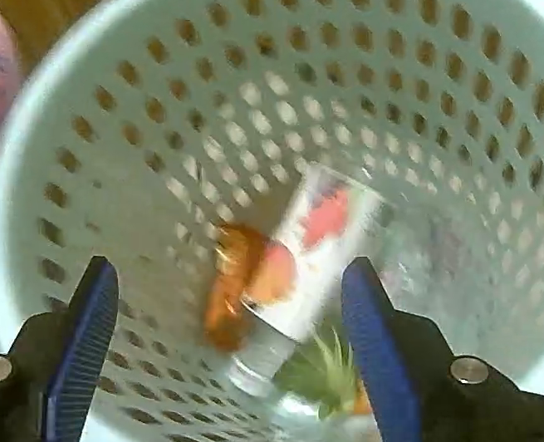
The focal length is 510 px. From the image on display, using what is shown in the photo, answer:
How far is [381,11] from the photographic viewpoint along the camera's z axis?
26.3 cm

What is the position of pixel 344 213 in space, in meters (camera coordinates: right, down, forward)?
(0.048, -0.004, 0.337)

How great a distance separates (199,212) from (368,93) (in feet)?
0.452

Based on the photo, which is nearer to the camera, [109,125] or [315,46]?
[109,125]

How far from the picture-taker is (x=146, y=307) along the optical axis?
0.296 metres

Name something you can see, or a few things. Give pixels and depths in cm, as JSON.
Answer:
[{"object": "wrapper", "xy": [318, 240], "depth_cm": 33.6}, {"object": "bin", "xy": [36, 140], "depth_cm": 22.3}]

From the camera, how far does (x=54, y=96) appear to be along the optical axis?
23.1cm

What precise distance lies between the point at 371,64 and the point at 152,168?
0.150 m

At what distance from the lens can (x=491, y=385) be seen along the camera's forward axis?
77 millimetres

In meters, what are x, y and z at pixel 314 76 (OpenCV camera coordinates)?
(0.028, -0.092, 0.319)

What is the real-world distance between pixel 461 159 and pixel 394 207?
65mm

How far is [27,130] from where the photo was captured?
218 mm

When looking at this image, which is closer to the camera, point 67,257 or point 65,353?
point 65,353

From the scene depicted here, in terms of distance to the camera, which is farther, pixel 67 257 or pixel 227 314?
pixel 227 314

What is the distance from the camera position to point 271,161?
369 mm

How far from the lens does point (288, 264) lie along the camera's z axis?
335 mm

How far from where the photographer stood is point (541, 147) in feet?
0.702

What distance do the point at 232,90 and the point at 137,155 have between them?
0.074 meters
